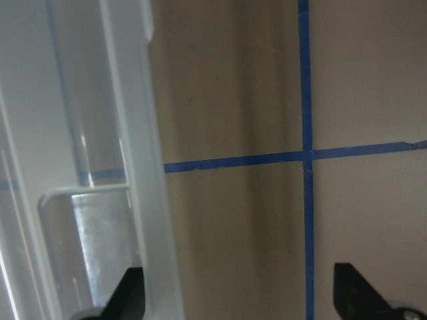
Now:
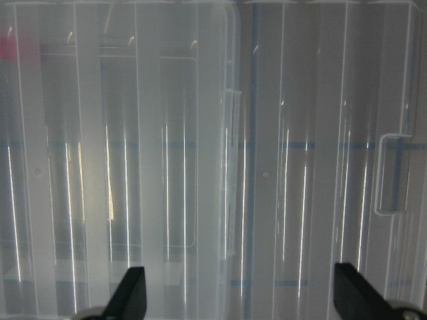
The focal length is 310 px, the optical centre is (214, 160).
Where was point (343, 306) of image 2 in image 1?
on the gripper
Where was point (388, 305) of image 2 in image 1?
on the gripper
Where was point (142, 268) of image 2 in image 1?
on the gripper
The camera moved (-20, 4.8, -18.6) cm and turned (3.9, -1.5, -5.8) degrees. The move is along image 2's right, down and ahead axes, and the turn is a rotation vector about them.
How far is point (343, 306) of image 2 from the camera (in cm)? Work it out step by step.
In image 1: it moves with the camera, so can't triangulate
Depth ≈ 13.6 cm
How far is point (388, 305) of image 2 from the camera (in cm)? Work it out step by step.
In image 1: it moves with the camera, so can't triangulate
Depth ≈ 11.3 cm
